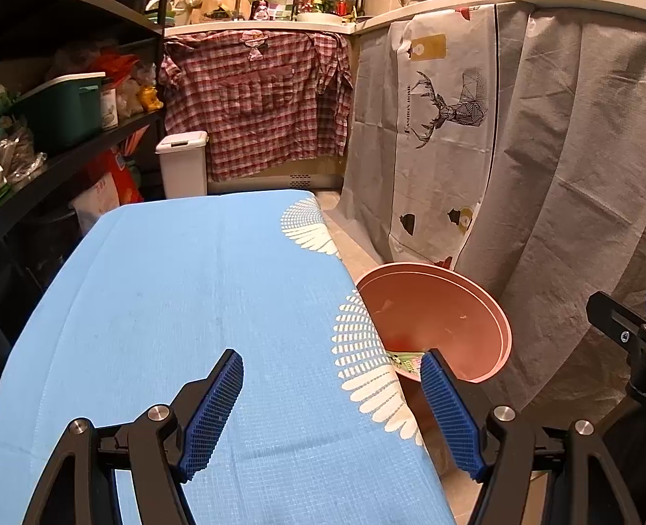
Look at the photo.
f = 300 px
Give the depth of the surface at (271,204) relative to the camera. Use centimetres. 58.1 centimetres
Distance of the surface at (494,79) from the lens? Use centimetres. 41.7 centimetres
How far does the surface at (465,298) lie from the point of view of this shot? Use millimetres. 474 millimetres
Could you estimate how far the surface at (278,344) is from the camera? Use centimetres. 30.0 centimetres
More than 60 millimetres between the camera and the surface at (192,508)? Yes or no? yes
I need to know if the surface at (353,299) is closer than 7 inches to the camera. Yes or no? no
